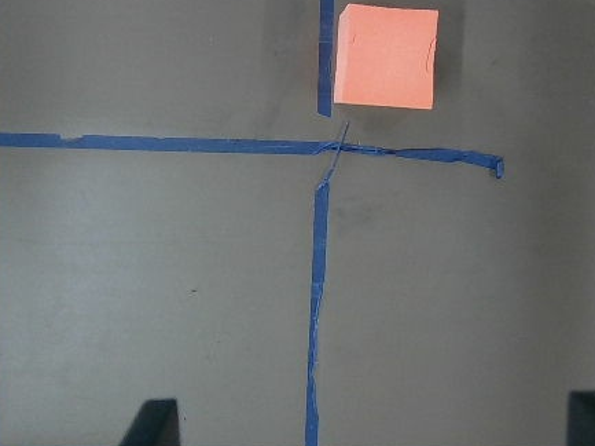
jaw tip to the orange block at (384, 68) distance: 11.0 inches
